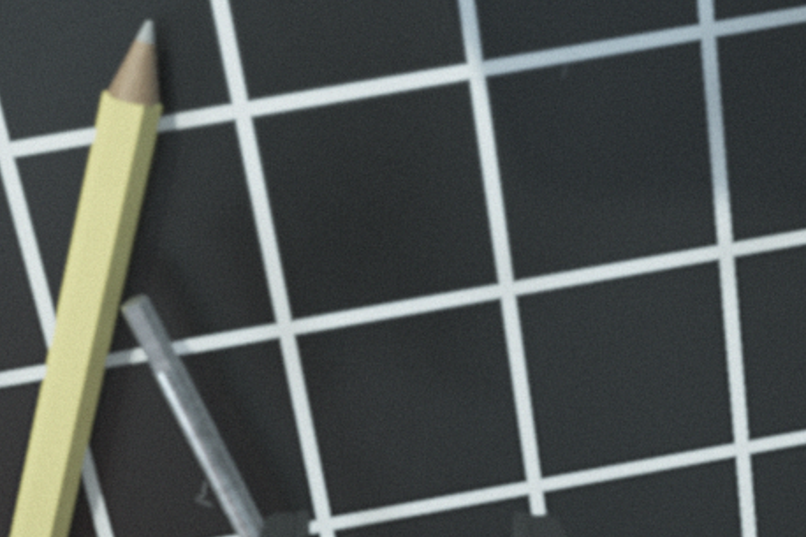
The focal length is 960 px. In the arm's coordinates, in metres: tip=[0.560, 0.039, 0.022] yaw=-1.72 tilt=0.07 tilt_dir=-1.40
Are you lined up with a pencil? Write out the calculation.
Pencil: at (81, 335)
Where the gripper would land: (397, 432)
Gap right in the picture: about -0.043 m
Gap up in the picture: about 0.020 m
Picture right, in the arm's axes = (cos(yaw), sin(yaw)) = (cos(-1.72), sin(-1.72)) = (-0.149, -0.989)
Picture up, in the arm's axes = (-sin(yaw), cos(yaw)) = (0.989, -0.149)
Move = gap right * picture right + gap up * picture up = -0.043 * (-0.149, -0.989) + 0.020 * (0.989, -0.149) = (0.026, 0.040) m
Target = tip + move = (0.560, 0.039) + (0.026, 0.040) = (0.586, 0.079) m
Length of the move = sqrt(0.026^2 + 0.040^2) = 0.048 m
Lined up (within 0.02 m)? 0.048 >= 0.02, so no
